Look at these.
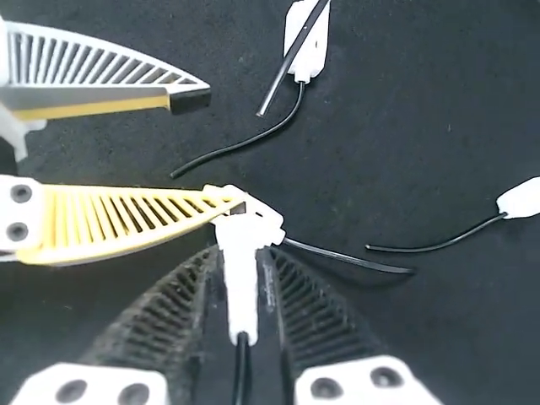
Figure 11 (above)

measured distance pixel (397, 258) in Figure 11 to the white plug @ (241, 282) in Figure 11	0.215 m
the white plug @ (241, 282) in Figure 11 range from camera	0.125 m
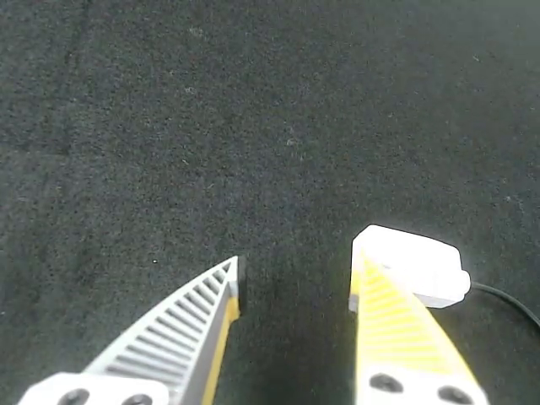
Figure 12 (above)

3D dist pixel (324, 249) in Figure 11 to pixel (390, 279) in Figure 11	0.060 m
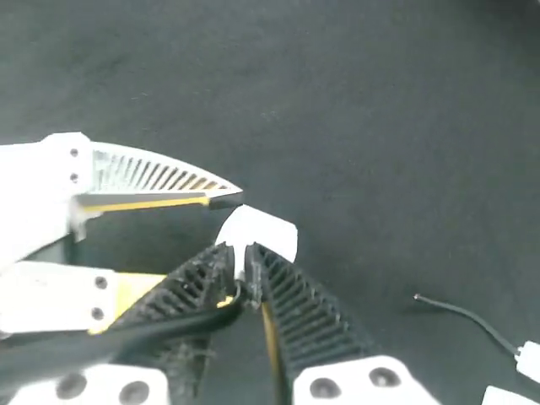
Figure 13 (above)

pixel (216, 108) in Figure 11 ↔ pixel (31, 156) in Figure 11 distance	0.130 m
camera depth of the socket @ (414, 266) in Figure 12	0.175 m
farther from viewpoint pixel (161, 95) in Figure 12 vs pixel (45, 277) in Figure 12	pixel (161, 95) in Figure 12
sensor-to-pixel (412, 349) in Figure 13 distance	0.316 m
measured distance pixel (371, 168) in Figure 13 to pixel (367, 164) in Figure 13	0.005 m
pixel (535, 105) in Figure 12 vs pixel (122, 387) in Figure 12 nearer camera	pixel (122, 387) in Figure 12
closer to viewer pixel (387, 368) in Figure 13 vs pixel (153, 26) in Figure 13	pixel (387, 368) in Figure 13
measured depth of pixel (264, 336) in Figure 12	0.168 m
